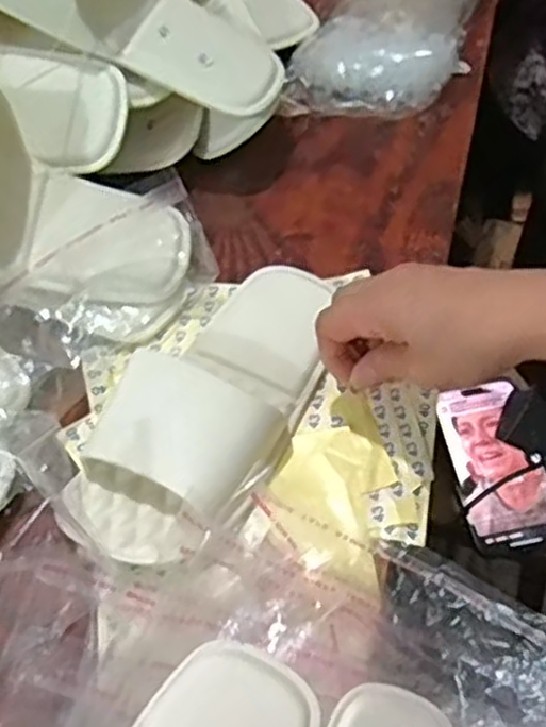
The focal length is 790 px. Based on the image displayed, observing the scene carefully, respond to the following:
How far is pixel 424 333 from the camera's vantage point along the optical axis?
41.3cm

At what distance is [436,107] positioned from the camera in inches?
26.41

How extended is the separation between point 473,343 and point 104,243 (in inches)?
10.13

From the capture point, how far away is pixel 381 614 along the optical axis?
40.9 cm

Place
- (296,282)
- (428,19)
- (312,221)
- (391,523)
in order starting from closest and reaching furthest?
(391,523), (296,282), (312,221), (428,19)

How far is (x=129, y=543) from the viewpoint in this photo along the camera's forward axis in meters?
0.429

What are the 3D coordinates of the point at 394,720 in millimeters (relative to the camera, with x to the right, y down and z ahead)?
(59, 173, 358)

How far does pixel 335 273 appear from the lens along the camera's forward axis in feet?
1.868

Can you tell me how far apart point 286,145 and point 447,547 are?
0.349 m

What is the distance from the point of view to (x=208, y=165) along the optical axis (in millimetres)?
645

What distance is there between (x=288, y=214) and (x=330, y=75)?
13.5 cm

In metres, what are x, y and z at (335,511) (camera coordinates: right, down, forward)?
(0.037, 0.087, 0.454)

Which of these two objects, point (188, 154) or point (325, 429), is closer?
point (325, 429)

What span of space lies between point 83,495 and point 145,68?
0.306 meters

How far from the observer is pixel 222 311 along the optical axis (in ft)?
1.761

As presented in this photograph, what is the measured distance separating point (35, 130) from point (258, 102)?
0.155m

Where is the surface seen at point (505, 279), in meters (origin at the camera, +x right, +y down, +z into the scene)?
(0.115, -0.040, 0.405)

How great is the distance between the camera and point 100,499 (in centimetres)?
45.5

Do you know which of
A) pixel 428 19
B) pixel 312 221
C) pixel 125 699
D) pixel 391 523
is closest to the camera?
pixel 125 699

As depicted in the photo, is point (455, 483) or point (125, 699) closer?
point (125, 699)

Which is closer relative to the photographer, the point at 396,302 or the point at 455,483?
the point at 396,302

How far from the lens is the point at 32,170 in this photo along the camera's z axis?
0.565 m
